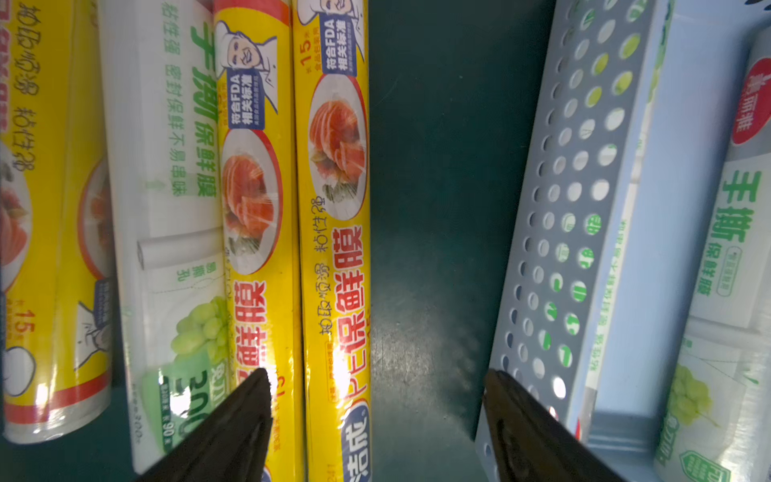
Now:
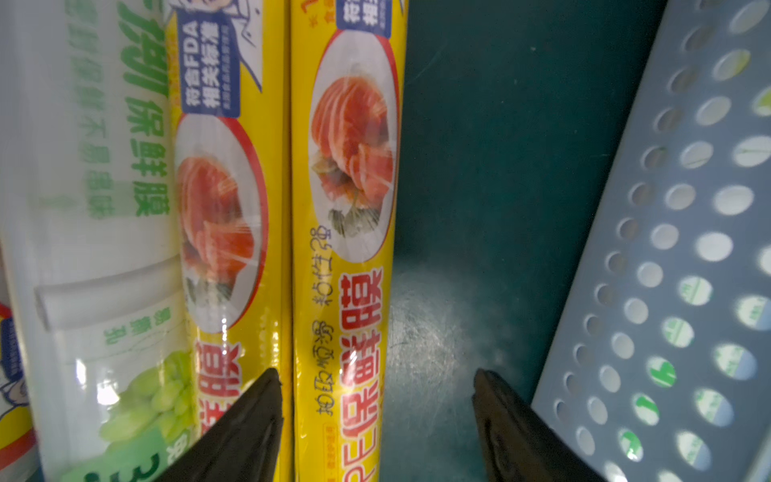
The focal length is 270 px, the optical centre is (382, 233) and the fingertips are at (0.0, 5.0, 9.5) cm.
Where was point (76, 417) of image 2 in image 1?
[157, 333]
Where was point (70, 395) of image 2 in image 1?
[154, 316]
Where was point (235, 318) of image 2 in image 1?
[261, 263]
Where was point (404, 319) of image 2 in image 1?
[385, 279]
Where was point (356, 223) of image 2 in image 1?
[341, 193]
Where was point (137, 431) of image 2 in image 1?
[194, 348]
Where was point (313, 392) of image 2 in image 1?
[317, 317]
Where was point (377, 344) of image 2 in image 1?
[361, 282]
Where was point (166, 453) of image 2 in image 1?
[211, 372]
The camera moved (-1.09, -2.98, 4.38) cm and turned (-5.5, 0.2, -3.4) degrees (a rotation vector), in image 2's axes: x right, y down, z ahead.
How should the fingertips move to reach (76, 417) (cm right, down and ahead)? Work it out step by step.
Match in image 1: (157, 333)
Lens distortion: small
With the camera's turn undone = (157, 333) rotated by (5.5, -0.2, 3.4) degrees = (157, 292)
Parallax in y = 292 − 417 = -125 px
Pixels from centre = 292 − 233 = 59 px
Depth = (focal length × move down − pixels from centre × move ahead) / parallax = (270 × (-2.98) − 59 × 4.38) / (-125) = (-804.6 − 258.42) / (-125) = -1063.02 / (-125) = 8.5 cm
Right of the camera ≈ -9.6 cm
Down from the camera ≈ 5.4 cm
Offset = (right, down, depth) − fingertips = (-9.6, 5.4, 8.5) − (0.0, 5.0, 9.5) = (-9.6, 0.4, -1.0) cm
Between the fingers? no
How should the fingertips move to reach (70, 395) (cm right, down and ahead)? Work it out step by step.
Match in image 1: (154, 316)
Lens distortion: small
With the camera's turn undone = (154, 316) rotated by (5.5, -0.2, 3.4) degrees = (154, 275)
Parallax in y = 275 − 395 = -120 px
Pixels from centre = 275 − 233 = 42 px
Depth = (focal length × move down − pixels from centre × move ahead) / parallax = (270 × (-2.98) − 42 × 4.38) / (-120) = (-804.6 − 183.96) / (-120) = -988.56 / (-120) = 8.2 cm
Right of the camera ≈ -9.5 cm
Down from the camera ≈ 4.7 cm
Offset = (right, down, depth) − fingertips = (-9.5, 4.7, 8.2) − (0.0, 5.0, 9.5) = (-9.5, -0.3, -1.3) cm
Between the fingers? no
